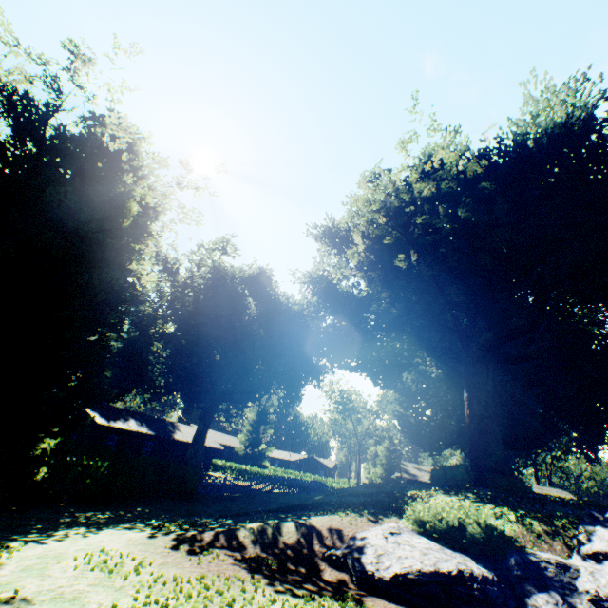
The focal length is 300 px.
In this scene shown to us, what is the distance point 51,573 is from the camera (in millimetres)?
5484

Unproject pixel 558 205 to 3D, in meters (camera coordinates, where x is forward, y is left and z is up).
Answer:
(19.64, -16.42, 6.35)

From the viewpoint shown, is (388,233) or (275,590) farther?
(388,233)

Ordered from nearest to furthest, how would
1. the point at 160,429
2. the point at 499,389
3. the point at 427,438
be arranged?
the point at 499,389 → the point at 427,438 → the point at 160,429

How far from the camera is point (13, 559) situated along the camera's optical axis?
610 cm

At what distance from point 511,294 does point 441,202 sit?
9600mm

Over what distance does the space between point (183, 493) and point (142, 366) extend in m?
16.6

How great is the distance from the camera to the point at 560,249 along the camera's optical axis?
70.0 feet

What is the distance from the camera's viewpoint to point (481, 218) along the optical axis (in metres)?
18.2

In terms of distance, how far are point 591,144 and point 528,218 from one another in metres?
5.12

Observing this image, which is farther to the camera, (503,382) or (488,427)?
(503,382)

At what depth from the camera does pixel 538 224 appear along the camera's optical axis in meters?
21.2

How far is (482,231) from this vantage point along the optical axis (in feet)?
74.6

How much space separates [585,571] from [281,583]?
7.91 metres

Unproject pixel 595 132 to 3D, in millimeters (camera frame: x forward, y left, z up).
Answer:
(18734, -17944, 10567)

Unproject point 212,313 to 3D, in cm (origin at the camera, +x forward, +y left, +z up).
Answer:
(3622, 1092, -119)

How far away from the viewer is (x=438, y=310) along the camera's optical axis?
76.6 feet

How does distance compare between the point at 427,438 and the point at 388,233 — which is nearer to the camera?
the point at 388,233

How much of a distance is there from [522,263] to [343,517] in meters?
21.0

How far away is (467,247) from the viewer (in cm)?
2536

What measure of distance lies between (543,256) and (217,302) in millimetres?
32003

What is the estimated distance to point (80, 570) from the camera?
5.74 metres

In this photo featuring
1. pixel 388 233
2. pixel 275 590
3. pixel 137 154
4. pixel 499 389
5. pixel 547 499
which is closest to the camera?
pixel 275 590
